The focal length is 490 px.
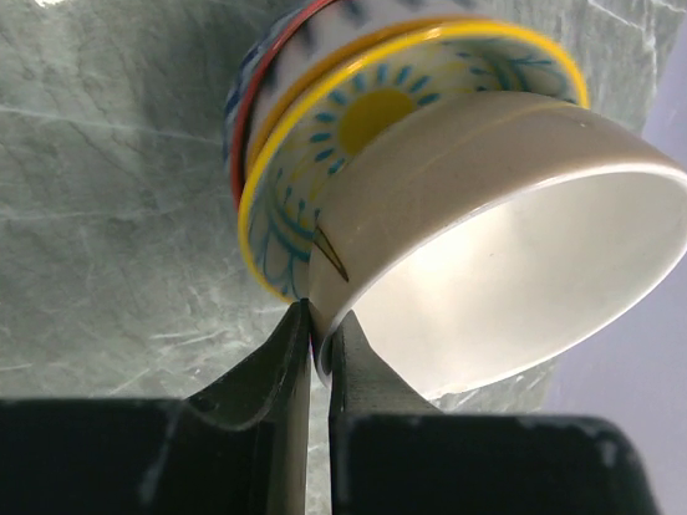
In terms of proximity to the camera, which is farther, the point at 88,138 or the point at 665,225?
the point at 88,138

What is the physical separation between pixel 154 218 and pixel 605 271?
0.579 ft

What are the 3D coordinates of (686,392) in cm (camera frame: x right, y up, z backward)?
(36.9, -14.5, -51.7)

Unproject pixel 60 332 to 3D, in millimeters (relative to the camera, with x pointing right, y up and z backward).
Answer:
(-120, -32, -205)

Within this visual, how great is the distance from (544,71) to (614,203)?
47 millimetres

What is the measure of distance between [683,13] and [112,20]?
0.430 meters

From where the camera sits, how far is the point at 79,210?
0.185 m

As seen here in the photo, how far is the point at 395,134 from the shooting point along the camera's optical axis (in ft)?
0.409

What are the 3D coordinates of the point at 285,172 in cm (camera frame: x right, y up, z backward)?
(-2.0, 3.0, -17.1)

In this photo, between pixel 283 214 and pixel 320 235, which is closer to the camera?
pixel 320 235

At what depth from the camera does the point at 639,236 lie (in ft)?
0.504

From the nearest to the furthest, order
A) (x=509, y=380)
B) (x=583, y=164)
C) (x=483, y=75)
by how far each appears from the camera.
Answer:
1. (x=583, y=164)
2. (x=483, y=75)
3. (x=509, y=380)

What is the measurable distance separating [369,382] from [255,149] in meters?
0.078

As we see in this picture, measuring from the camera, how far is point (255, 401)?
0.076m

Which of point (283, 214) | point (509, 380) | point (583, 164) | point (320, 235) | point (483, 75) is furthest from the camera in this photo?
point (509, 380)

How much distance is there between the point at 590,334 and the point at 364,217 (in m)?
0.113

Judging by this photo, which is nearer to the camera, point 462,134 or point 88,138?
point 462,134

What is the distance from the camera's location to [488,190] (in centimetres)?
10.0

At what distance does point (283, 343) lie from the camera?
10.6 centimetres

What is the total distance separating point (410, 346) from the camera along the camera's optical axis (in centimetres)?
18.5

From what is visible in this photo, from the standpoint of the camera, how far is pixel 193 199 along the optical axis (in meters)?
0.211

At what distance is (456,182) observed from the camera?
105 millimetres

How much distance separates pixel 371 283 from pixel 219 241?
138 mm
